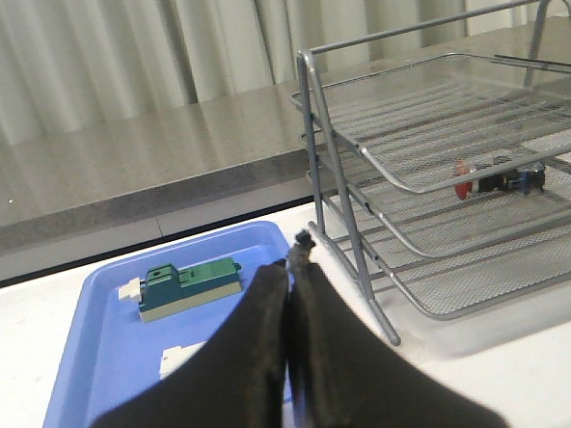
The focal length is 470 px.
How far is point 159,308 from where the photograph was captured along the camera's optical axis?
21.80 inches

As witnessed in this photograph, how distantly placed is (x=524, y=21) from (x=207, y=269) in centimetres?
127.7

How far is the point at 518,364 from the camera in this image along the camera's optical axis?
0.407 m

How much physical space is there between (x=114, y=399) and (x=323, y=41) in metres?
1.135

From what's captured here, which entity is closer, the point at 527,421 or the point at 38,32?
the point at 527,421

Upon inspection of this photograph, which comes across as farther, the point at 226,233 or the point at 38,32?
the point at 38,32

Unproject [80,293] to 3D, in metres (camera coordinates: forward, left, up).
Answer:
(0.593, 0.251, -0.097)

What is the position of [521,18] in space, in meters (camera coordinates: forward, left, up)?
(1.353, -0.686, 0.568)

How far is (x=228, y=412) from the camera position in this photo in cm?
6.4

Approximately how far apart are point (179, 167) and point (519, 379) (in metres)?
0.550

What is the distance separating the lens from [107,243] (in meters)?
0.723

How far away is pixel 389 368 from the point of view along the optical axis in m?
0.074

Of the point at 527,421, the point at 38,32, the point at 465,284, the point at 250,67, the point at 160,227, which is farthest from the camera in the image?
the point at 250,67

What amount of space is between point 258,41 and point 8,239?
80.2 centimetres

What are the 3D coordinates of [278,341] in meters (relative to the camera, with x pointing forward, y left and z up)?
(0.089, 0.001, -0.023)

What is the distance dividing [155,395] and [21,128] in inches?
51.88

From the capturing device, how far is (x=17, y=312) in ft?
2.087

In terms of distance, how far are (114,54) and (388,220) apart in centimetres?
99.2

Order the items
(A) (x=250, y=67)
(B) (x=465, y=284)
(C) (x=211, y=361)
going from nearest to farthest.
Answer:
(C) (x=211, y=361)
(B) (x=465, y=284)
(A) (x=250, y=67)

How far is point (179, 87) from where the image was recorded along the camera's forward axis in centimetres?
122.8

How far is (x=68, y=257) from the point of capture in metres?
0.719

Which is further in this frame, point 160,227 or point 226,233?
point 160,227

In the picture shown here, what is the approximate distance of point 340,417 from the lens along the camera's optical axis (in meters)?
0.062
